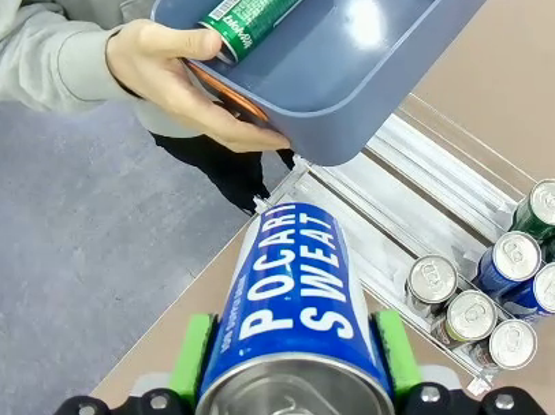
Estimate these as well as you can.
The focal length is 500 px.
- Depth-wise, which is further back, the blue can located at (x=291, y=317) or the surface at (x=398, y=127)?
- the surface at (x=398, y=127)
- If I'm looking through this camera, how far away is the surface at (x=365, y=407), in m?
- around 0.106 m
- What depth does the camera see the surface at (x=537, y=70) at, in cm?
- around 66.0 cm
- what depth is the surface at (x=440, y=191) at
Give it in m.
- around 0.629 m
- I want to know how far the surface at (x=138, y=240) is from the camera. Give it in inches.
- around 66.0 in
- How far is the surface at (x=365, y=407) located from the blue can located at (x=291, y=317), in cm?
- around 2.8 cm
